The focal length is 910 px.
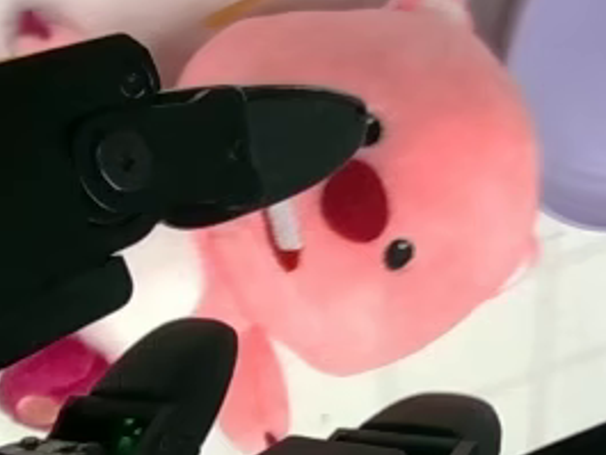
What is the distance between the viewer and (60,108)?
9.2 cm

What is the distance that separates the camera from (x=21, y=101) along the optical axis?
0.089 metres

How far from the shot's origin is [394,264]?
273mm

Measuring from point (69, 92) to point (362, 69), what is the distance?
0.592ft

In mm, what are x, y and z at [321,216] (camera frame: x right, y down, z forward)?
(5, -3, 268)

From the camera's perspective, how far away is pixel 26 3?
0.941ft

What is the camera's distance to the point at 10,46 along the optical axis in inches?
11.54

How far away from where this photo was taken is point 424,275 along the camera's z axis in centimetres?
27.6

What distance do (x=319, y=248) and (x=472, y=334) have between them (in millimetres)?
223

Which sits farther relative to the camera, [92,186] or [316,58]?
[316,58]

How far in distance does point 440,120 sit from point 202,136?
17.3cm

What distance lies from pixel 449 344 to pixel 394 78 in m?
0.234

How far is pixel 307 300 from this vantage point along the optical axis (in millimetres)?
274

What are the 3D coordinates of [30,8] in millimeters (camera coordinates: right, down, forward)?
(-83, -66, 288)

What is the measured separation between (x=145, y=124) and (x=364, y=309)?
0.187 metres

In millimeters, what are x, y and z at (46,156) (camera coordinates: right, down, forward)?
(-25, -7, 91)

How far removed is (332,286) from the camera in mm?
273

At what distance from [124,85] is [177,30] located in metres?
0.218

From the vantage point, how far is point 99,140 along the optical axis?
93 mm
